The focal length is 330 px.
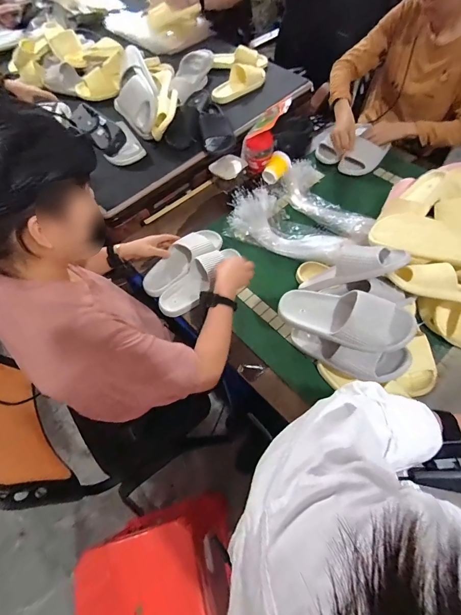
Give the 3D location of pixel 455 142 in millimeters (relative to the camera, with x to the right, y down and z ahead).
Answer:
(703, -518, 1025)

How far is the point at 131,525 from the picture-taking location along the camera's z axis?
109.0 cm

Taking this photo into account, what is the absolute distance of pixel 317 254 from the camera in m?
0.891

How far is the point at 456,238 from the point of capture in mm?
733

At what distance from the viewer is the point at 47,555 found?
113.5 centimetres

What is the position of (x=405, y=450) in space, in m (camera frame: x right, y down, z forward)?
(0.206, 0.168, 0.387)

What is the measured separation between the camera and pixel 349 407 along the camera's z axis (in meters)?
0.372

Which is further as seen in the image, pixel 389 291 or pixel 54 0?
pixel 54 0

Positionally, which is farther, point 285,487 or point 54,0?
point 54,0

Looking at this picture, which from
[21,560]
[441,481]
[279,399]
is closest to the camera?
[441,481]

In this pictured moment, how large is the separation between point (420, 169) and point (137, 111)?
93.5 centimetres

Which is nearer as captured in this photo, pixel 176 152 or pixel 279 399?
pixel 279 399

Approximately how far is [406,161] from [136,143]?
89.9cm

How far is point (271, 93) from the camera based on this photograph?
118.0 centimetres

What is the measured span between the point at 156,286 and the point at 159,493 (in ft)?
2.694

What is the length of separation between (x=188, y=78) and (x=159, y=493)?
4.897 feet

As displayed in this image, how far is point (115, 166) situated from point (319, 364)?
839 millimetres

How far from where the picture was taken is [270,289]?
972 millimetres

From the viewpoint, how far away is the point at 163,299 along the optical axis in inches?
35.10

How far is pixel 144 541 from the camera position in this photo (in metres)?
0.778

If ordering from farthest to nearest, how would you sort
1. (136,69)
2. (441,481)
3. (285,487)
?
(136,69), (441,481), (285,487)

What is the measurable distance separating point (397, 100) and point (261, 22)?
5.657 feet

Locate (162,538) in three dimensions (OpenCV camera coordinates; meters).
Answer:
(-0.162, 0.553, 0.786)
